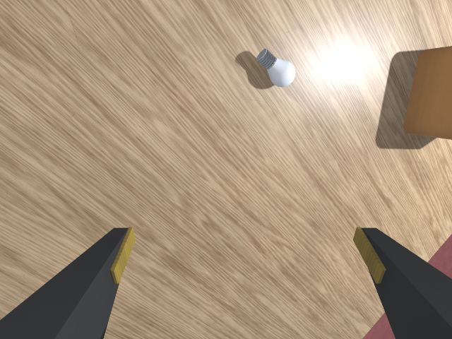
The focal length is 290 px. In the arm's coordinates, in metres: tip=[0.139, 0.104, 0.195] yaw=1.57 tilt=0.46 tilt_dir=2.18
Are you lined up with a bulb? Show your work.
Bulb: at (277, 68)
Going straight down, the gripper lands at: (182, 169)
Offset right in the picture ≈ 0.079 m
Offset up in the picture ≈ 0.081 m
Picture right, in the arm's axes = (cos(yaw), sin(yaw)) = (cos(1.57), sin(1.57)) = (0.001, 1.000)
Picture up, in the arm's axes = (-sin(yaw), cos(yaw)) = (-1.000, 0.001)
Move = offset right · picture right + offset up · picture up = 0.079 · (0.001, 1.000) + 0.081 · (-1.000, 0.001) = (-0.081, 0.079) m
New position = tip + move = (0.139, 0.104) + (-0.081, 0.079) = (0.058, 0.183) m
Distance to move = √((-0.081)² + 0.079²) = 0.113 m
Lined up (within 0.02 m)? 0.113 ≥ 0.02, so no
